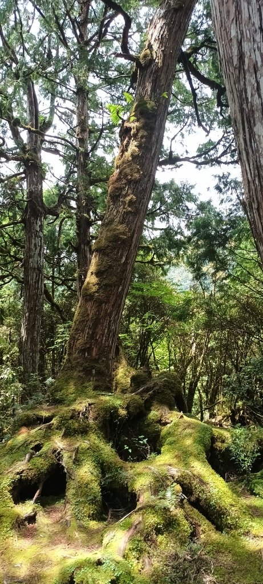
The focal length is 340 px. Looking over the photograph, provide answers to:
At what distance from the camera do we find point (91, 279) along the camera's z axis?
390cm

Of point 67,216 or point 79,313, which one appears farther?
point 67,216

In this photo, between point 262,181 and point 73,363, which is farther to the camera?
point 73,363

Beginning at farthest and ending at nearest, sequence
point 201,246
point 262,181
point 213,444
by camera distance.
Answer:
point 201,246 → point 213,444 → point 262,181

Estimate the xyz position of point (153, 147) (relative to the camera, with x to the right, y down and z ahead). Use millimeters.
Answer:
(267, -1779, 4203)

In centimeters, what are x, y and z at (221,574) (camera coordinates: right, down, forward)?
(53, 167, 202)

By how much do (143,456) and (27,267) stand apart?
5009 mm

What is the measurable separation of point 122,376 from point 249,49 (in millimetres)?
3400

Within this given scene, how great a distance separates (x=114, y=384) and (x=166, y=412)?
70 cm

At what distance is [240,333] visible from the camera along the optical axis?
6680 mm

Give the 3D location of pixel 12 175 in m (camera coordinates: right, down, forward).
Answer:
(-2.52, -2.48, 7.26)

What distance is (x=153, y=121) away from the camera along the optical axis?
420cm

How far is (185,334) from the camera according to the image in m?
7.82

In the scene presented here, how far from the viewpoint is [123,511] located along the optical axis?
266cm

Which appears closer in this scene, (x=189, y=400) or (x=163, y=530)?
(x=163, y=530)

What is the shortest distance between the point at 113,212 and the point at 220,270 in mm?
3800

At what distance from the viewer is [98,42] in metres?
5.97

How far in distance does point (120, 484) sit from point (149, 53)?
4874 millimetres

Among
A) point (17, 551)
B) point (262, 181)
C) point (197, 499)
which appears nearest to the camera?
point (262, 181)

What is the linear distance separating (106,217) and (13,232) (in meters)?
6.36

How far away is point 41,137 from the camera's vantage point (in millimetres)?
7523

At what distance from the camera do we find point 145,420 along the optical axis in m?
3.52

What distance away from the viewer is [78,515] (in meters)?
2.39
